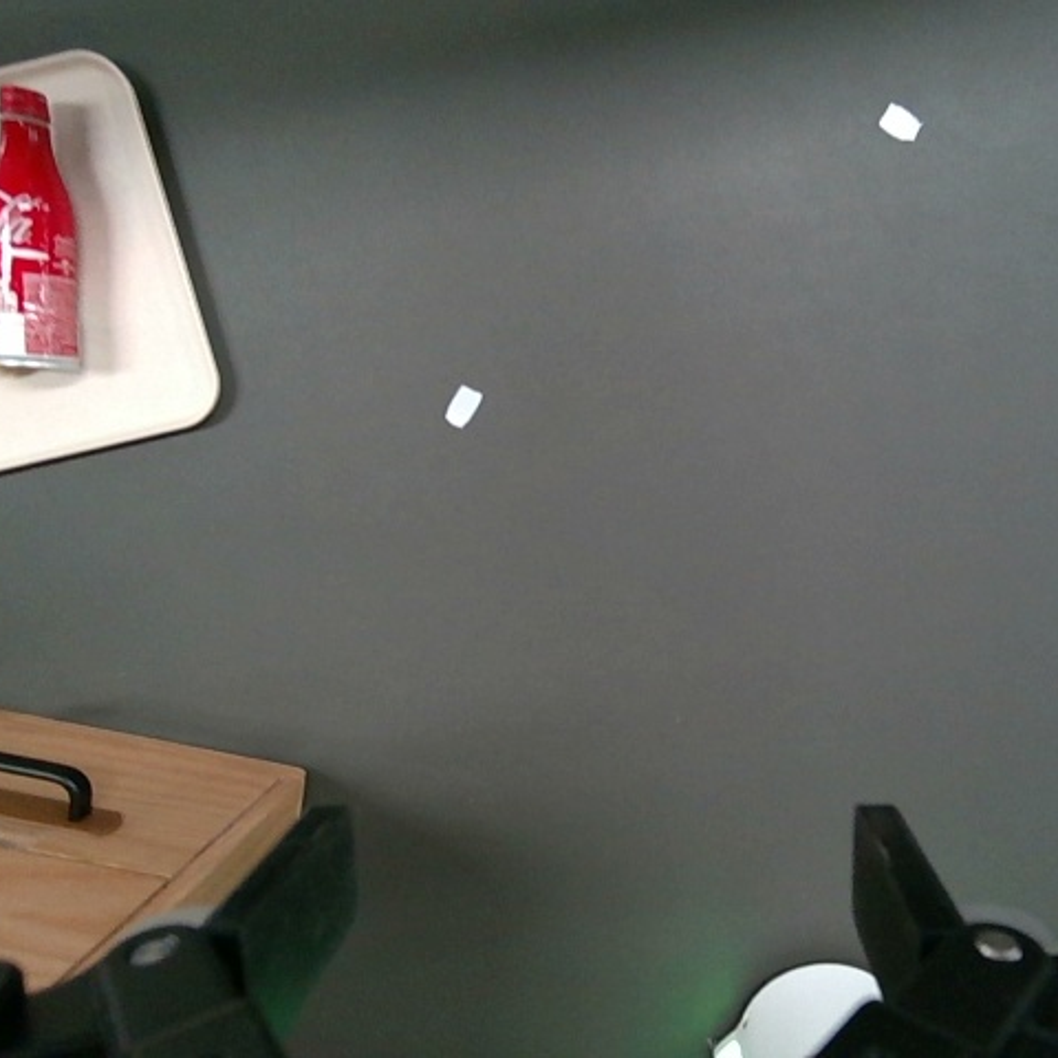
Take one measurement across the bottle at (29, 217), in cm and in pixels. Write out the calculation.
Real size ≈ 19.1 cm
Endpoints: (25, 88), (34, 366)
Size in pixels = √((34 - 25)² + (366 - 88)²) = 278 px
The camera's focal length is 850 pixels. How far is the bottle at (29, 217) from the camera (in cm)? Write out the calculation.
Distance from the camera = focal length · real size / size in pixels = 850 · 19.1 / 278 = 58.4 cm
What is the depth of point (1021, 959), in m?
0.09
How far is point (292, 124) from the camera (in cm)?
61.2
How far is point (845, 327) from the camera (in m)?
0.63
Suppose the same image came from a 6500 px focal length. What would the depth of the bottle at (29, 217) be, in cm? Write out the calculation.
Distance from the camera = focal length · real size / size in pixels = 6500 · 19.1 / 278 = 446.6 cm
